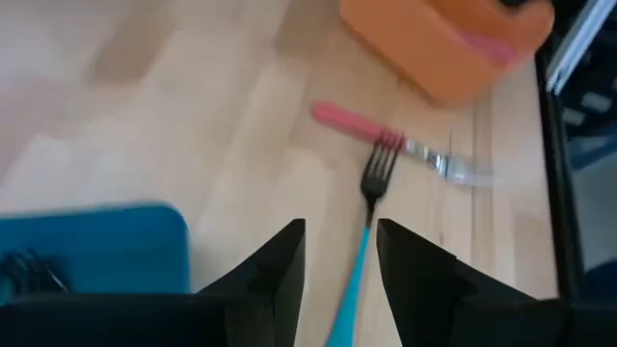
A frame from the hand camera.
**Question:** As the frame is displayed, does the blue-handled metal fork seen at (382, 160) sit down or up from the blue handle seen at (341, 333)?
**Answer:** up

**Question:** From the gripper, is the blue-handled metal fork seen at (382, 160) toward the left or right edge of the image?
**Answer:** right

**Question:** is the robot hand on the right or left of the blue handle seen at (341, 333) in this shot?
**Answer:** left

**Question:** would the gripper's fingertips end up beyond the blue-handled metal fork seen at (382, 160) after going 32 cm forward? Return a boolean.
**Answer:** true

